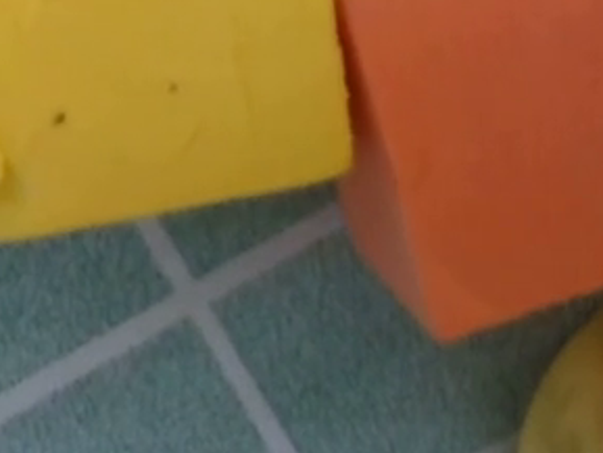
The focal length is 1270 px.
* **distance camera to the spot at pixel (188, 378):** 16.2 cm
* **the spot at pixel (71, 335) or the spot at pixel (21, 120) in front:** the spot at pixel (21, 120)
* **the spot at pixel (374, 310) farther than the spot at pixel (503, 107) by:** 4.2 cm
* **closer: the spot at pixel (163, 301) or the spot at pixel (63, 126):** the spot at pixel (63, 126)
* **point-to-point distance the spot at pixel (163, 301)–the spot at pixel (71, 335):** 1.2 cm
